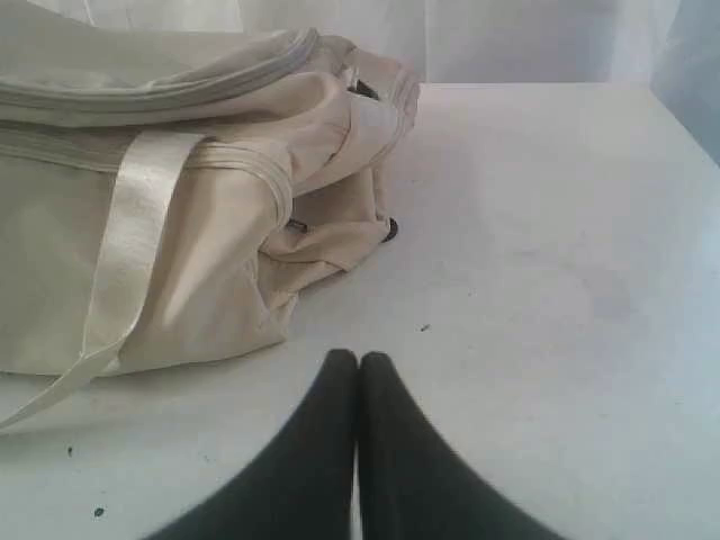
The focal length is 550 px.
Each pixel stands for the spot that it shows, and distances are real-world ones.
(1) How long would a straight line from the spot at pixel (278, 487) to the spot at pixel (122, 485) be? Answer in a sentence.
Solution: The distance separating the spot at pixel (278, 487) and the spot at pixel (122, 485) is roughly 243 mm.
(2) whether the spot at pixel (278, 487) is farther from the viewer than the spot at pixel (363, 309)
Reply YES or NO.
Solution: NO.
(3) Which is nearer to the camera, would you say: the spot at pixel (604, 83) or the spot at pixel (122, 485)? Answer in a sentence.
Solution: Between the spot at pixel (604, 83) and the spot at pixel (122, 485), the lens is nearest to the spot at pixel (122, 485).
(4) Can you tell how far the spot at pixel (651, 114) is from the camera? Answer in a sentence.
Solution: The scene depth at the spot at pixel (651, 114) is 578 mm.
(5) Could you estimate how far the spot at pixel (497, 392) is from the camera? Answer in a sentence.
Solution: The spot at pixel (497, 392) appears at a camera distance of 300 mm.
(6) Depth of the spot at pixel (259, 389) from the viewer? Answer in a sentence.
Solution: The z-distance from the camera to the spot at pixel (259, 389) is 312 mm.
